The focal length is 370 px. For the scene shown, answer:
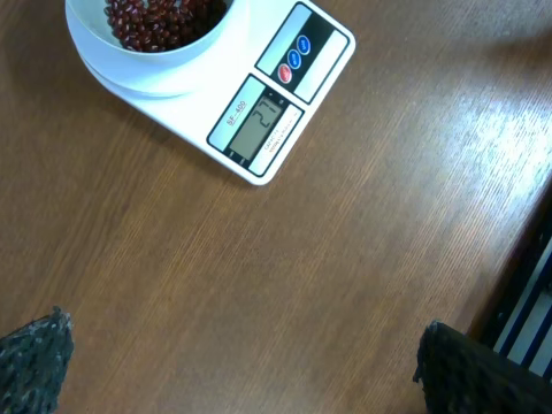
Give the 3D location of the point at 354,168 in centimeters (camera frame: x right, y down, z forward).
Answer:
(6.8, -3.4, 33.1)

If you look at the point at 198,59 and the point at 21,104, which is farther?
the point at 21,104

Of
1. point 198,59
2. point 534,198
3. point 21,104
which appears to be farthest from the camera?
point 534,198

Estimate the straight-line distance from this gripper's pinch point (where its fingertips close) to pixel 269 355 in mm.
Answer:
241

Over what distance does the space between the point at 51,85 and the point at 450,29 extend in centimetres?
35.8

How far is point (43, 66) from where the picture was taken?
0.312 meters

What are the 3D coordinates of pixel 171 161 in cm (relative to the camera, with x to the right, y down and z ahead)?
(-9.0, -3.9, 31.7)

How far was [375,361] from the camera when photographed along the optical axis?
1.066ft

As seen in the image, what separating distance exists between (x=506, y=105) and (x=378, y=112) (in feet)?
0.382

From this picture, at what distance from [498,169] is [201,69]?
271 mm

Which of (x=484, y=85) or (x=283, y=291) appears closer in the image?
(x=283, y=291)

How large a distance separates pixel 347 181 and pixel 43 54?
11.37 inches

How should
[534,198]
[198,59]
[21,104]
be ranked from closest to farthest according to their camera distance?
1. [198,59]
2. [21,104]
3. [534,198]

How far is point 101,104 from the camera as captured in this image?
0.315m

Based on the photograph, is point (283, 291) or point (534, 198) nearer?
point (283, 291)

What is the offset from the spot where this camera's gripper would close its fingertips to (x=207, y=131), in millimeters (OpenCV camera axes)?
(-48, -95, 204)

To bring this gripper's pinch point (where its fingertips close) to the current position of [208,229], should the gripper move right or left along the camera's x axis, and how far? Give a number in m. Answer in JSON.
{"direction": "left", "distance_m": 0.051}

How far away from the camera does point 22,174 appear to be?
1.004 feet

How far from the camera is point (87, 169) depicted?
0.311 meters

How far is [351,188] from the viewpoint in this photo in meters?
0.330

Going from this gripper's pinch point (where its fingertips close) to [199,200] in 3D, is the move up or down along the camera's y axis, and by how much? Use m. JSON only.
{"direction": "up", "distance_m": 0.039}

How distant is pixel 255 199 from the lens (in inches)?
12.69

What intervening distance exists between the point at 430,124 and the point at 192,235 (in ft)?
0.756

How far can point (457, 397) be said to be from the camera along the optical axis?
8.6 centimetres

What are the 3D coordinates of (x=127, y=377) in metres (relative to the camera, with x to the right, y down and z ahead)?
(-0.126, 0.144, 0.306)

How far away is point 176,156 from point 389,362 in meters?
0.255

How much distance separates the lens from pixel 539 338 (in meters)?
0.323
